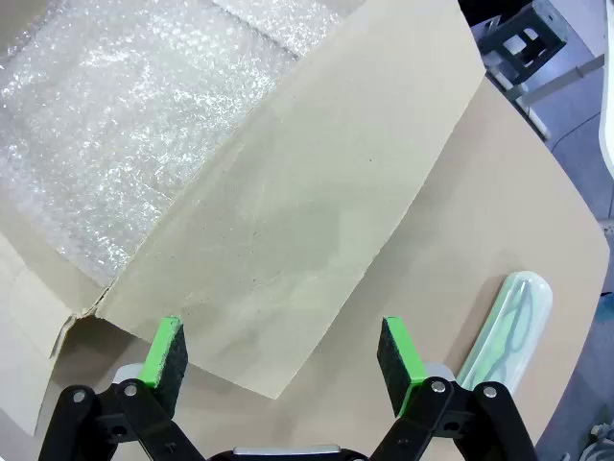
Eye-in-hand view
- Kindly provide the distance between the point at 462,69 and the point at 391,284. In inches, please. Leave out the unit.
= 7.7
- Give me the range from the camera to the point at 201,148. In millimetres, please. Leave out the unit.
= 229
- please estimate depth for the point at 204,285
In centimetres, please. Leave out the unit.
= 15.6
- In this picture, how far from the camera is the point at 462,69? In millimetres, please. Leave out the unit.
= 255
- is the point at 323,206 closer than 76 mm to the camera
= no
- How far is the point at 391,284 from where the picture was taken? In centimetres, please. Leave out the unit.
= 26.6
